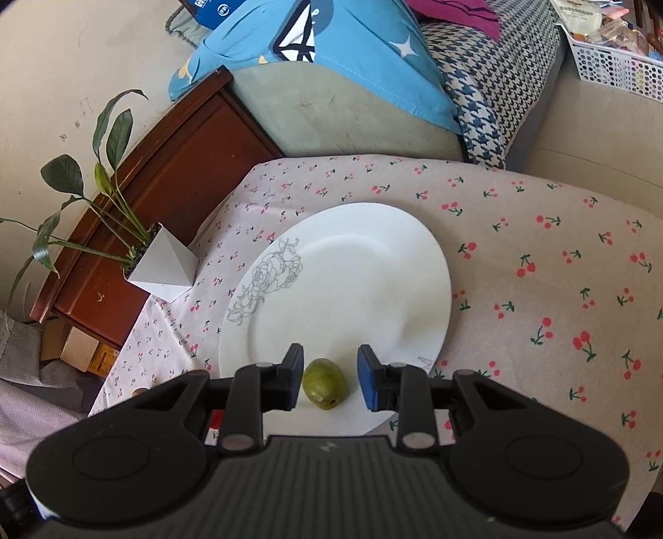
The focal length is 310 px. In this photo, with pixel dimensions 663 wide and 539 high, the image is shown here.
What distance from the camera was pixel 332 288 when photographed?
0.816 ft

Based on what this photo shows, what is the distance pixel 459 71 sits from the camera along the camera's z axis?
11.18 inches

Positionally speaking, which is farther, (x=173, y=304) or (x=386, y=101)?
(x=173, y=304)

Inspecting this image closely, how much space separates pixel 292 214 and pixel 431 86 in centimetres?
20.6

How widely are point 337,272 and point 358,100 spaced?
7.83 inches

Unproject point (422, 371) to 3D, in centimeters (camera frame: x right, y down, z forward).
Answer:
(3.0, 2.9, 9.2)

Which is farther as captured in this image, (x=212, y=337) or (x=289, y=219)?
(x=289, y=219)

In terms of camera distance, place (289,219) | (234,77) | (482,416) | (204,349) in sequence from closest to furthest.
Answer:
(482,416)
(204,349)
(289,219)
(234,77)

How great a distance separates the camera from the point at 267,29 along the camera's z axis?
10.43 inches

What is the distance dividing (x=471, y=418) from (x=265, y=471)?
0.05 metres

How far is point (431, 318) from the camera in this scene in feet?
0.59

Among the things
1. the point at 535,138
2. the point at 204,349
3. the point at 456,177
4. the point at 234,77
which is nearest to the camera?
the point at 456,177

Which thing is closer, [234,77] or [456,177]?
[456,177]

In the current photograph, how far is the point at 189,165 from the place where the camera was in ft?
1.40

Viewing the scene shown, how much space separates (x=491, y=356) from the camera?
16.1 cm

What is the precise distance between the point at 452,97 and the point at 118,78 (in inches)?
31.55

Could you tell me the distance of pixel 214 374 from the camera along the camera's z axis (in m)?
0.28

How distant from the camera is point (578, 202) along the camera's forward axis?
0.546ft

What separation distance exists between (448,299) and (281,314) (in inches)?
5.67

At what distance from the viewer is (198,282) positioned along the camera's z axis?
39.2 cm

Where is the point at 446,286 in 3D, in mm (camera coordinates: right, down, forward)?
(74, 5, 183)

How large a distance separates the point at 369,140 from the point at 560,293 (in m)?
0.29

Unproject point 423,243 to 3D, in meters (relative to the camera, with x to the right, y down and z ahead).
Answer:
(0.068, -0.025, 0.211)
